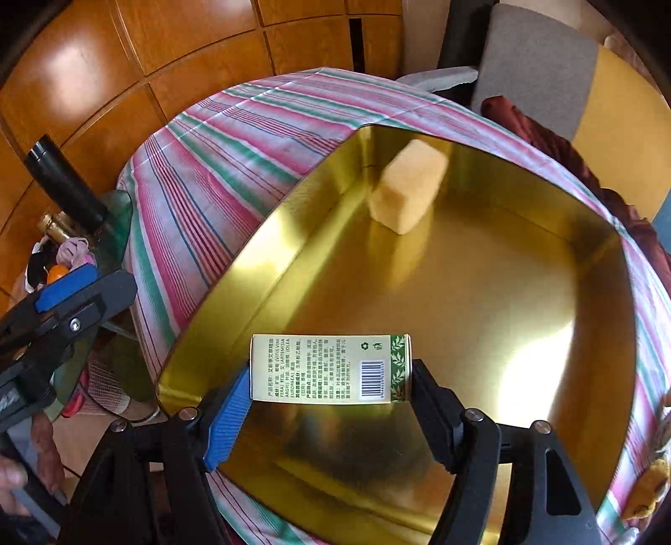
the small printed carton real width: 3.0 cm
